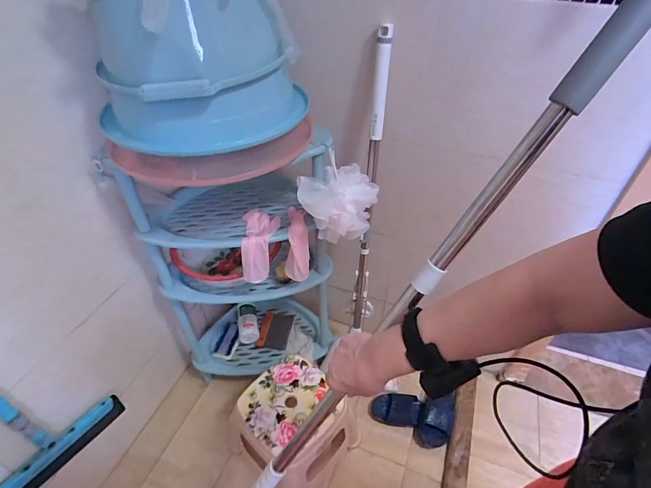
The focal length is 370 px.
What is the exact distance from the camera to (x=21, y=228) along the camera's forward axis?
68.8 cm

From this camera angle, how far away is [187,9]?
582mm

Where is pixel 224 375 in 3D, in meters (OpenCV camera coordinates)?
(-0.333, 0.437, 1.235)

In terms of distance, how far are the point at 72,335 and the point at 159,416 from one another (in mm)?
410

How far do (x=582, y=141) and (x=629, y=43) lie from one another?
0.503 meters

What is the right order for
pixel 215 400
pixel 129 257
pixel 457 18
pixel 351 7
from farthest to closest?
pixel 215 400 > pixel 129 257 > pixel 351 7 > pixel 457 18

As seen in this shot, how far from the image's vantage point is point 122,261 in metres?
0.928

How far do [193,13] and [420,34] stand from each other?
400 millimetres

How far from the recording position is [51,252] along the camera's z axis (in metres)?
0.756

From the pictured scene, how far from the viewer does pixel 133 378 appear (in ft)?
3.462

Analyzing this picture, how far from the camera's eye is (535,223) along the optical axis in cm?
90.6

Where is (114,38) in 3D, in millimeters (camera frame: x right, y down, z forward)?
(-323, -316, 576)

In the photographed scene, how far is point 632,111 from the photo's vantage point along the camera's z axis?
68.7cm

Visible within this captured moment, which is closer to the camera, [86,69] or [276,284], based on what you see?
[86,69]

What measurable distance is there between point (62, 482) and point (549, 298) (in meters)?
1.198

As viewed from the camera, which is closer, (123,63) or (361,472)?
(123,63)

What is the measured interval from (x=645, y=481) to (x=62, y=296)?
0.966m

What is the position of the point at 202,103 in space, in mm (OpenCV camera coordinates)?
(-190, -217, 577)

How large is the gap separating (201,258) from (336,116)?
2.003ft

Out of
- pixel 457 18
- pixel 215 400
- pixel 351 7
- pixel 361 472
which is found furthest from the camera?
pixel 215 400

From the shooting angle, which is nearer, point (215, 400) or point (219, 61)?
point (219, 61)

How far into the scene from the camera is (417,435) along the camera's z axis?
3.700 ft

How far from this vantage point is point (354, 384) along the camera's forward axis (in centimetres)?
46.5
